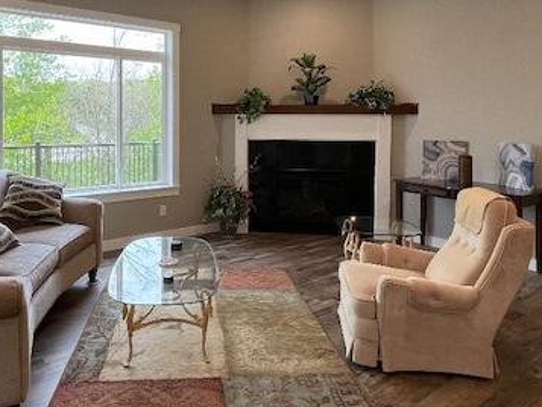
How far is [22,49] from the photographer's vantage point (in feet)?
14.6

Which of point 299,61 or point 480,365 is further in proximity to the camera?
point 299,61

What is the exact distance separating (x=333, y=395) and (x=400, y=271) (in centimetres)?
110

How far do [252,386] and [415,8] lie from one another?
4.72 metres

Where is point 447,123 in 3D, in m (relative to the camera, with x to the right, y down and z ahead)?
(1.85, -0.86, 5.60)

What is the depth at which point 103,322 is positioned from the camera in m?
3.32

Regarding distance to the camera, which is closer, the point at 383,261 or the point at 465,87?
the point at 383,261

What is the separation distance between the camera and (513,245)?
274 cm

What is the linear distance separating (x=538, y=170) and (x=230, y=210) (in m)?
3.10

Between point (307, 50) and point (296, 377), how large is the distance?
14.7ft

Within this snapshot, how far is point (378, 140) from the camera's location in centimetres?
600

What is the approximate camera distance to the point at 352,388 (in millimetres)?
2648

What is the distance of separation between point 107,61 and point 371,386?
412 cm

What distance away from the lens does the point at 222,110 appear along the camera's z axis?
6.00 m

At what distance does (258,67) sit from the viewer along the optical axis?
6273 mm

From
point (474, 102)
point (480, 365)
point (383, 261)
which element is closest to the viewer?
point (480, 365)

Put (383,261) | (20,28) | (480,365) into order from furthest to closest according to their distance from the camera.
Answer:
1. (20,28)
2. (383,261)
3. (480,365)

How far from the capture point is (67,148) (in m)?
4.90

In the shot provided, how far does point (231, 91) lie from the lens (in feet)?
20.2

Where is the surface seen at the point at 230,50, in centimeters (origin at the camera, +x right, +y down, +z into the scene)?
(-52, -187, 607)

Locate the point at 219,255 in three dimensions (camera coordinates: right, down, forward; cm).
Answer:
(-54, 53, 510)

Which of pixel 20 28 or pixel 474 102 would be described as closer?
pixel 20 28

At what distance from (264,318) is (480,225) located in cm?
148
